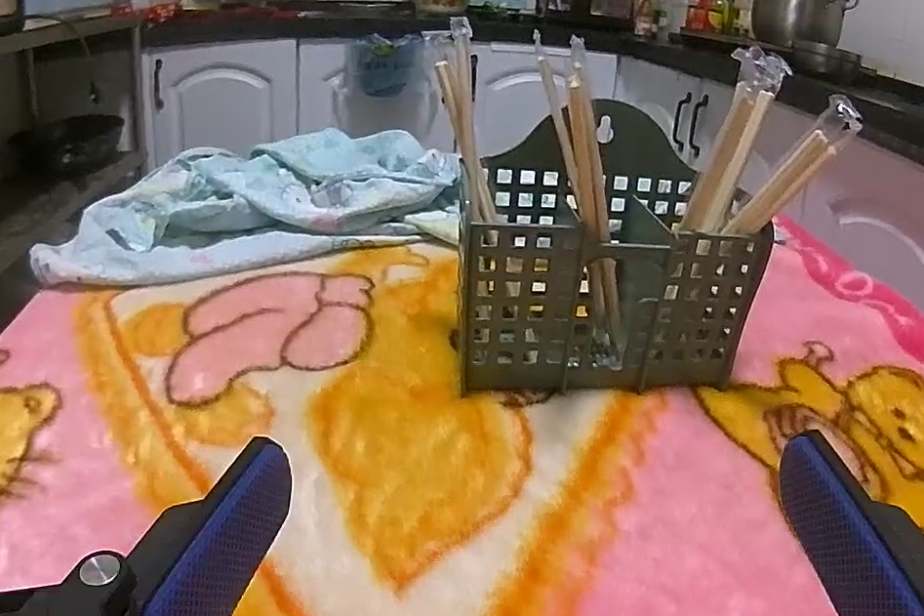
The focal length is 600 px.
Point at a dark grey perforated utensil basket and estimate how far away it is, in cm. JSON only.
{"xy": [686, 290], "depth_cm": 33.4}
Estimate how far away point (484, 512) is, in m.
0.261
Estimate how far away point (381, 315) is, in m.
0.410
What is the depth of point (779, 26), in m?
1.168
